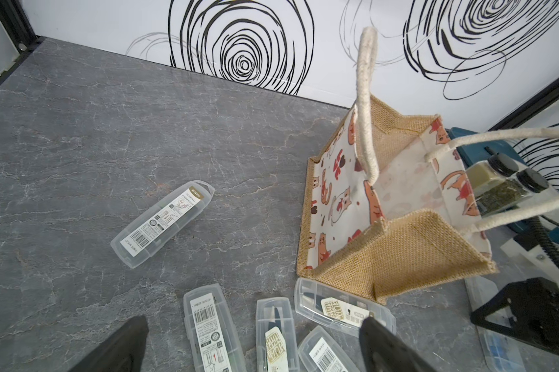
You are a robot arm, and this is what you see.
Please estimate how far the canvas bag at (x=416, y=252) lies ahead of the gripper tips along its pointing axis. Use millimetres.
127

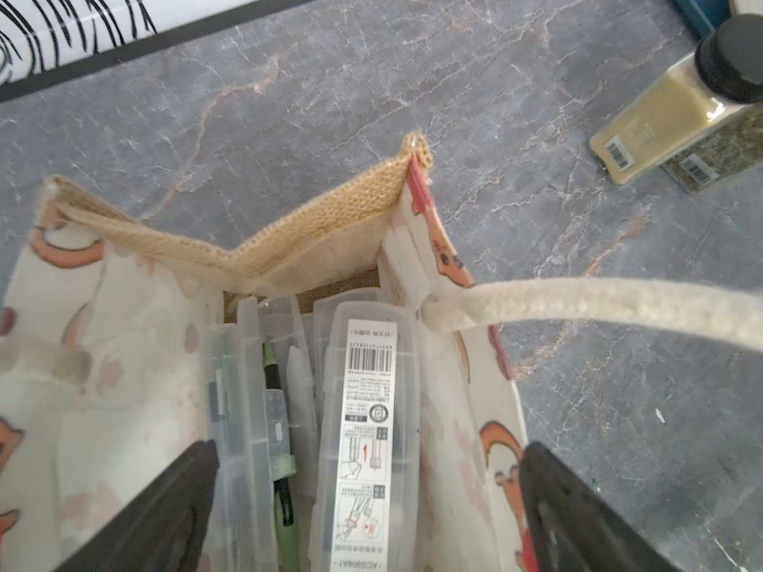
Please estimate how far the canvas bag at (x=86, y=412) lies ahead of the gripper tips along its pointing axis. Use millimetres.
30

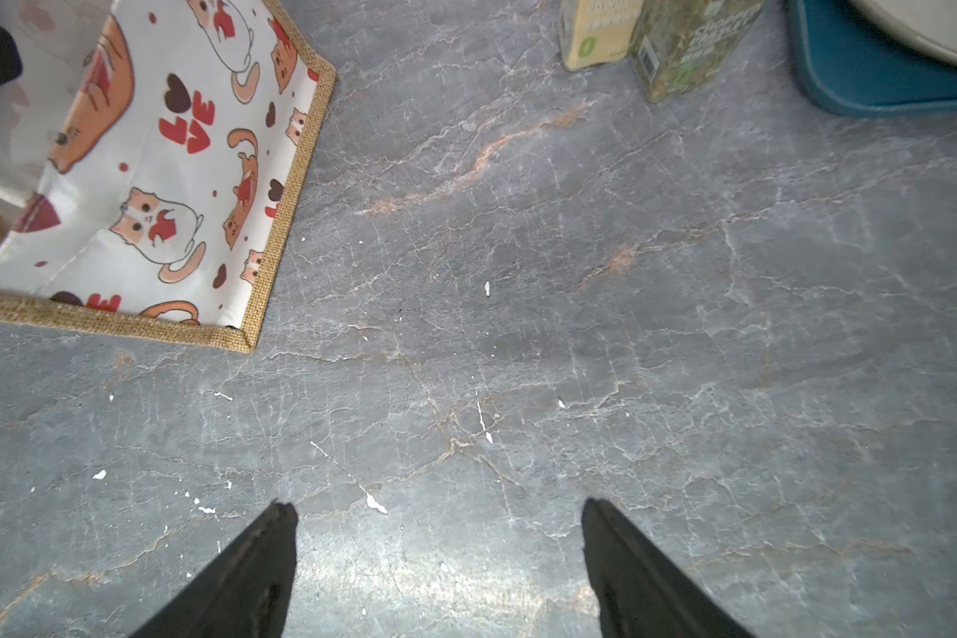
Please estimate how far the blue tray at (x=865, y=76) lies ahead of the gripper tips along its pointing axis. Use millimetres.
185

